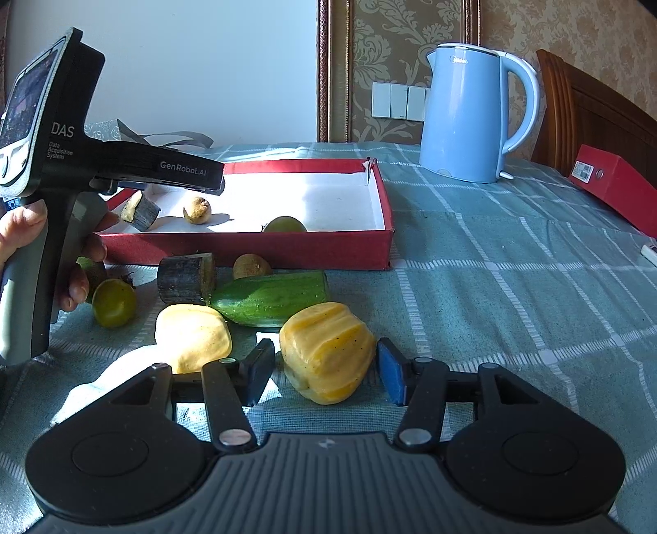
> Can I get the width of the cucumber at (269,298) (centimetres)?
3.1
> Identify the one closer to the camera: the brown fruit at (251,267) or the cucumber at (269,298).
cucumber
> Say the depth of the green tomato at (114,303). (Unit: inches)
6.6
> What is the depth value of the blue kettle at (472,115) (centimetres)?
40.2
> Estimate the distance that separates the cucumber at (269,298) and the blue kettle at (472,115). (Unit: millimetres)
440
